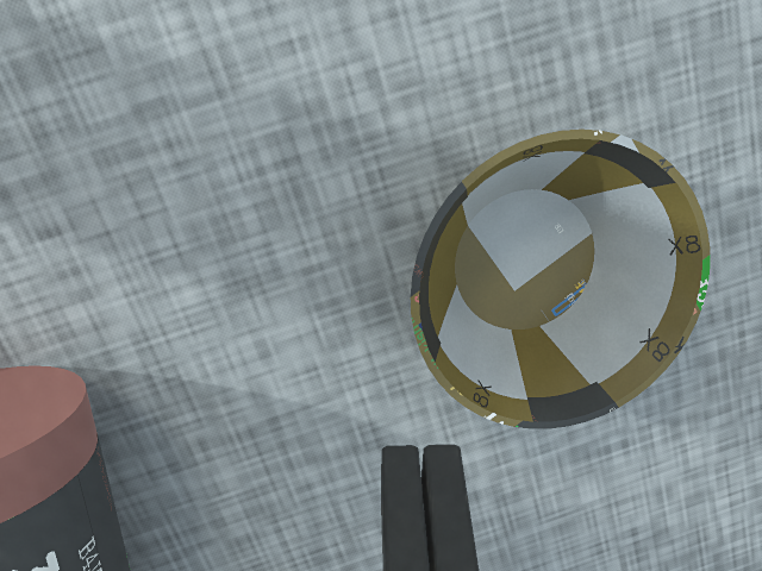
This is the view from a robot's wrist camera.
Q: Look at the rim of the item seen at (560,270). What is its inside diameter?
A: approx. 7.9 cm
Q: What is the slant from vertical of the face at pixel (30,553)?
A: approx. 50°
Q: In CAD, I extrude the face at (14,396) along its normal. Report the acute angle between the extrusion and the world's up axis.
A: approx. 90°
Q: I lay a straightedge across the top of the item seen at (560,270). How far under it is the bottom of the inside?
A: approx. 2.8 cm
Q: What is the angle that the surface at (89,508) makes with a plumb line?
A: approx. 14°
